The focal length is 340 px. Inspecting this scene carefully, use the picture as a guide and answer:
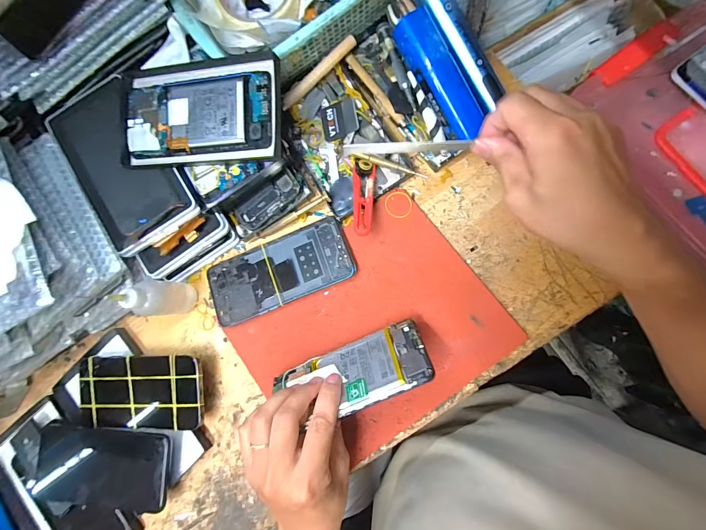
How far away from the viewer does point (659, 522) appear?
0.203 metres

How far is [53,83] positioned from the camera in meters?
0.331

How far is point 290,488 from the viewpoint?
0.259 metres

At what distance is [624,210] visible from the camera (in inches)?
8.53

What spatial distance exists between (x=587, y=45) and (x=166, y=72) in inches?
20.51

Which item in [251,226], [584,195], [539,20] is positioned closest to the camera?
[584,195]

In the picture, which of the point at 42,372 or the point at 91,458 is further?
the point at 42,372

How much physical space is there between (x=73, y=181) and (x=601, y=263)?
0.482m

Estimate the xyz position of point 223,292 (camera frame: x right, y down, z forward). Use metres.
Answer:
(-0.145, 0.031, 0.379)

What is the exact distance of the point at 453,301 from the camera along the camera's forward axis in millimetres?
347

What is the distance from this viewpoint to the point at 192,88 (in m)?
0.333

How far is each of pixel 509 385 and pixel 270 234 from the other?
0.359 m

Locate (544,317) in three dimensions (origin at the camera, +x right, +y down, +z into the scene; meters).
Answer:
(0.189, 0.052, 0.337)

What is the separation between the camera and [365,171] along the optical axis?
366 millimetres

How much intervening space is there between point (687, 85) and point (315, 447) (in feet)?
1.677

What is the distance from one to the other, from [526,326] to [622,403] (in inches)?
27.28

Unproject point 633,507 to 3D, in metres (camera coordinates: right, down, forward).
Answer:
(0.181, 0.156, 0.219)

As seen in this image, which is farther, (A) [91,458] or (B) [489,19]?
(B) [489,19]

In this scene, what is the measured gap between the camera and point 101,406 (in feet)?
1.268

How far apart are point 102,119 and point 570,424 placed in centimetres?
57.4

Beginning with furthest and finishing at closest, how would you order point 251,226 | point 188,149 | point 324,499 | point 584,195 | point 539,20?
point 539,20 → point 251,226 → point 188,149 → point 324,499 → point 584,195

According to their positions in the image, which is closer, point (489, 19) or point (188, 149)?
point (188, 149)

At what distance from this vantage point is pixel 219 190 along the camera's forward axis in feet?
1.155
